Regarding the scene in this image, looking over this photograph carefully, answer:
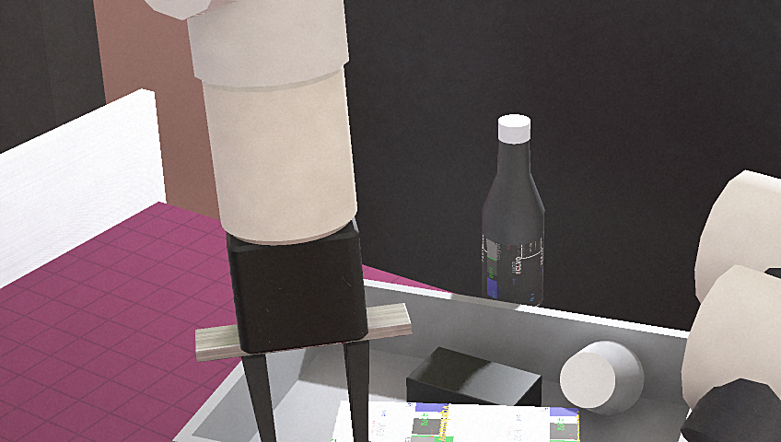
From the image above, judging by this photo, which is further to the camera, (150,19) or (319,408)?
(150,19)

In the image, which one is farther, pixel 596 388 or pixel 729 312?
pixel 596 388

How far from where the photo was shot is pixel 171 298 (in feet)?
5.11

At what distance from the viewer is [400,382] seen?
1.40 m

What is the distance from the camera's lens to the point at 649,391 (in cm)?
135.5

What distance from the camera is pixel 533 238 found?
1.40 meters

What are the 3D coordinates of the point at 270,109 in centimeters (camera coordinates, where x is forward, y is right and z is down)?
(56.4, -4.6, -4.3)

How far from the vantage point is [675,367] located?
133.4 cm

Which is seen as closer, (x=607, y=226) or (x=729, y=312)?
(x=729, y=312)

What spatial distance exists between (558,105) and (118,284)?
1.758 ft

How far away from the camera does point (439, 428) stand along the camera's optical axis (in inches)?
47.69

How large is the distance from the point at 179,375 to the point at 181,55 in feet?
10.01

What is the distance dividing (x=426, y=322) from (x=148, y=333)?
294mm

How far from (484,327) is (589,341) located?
102 mm

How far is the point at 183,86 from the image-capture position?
4157 millimetres

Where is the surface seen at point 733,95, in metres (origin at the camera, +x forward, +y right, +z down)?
(1.550, 0.362, -0.133)

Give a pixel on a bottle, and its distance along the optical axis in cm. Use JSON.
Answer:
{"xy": [513, 222], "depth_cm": 138.8}

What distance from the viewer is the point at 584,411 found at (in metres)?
1.34
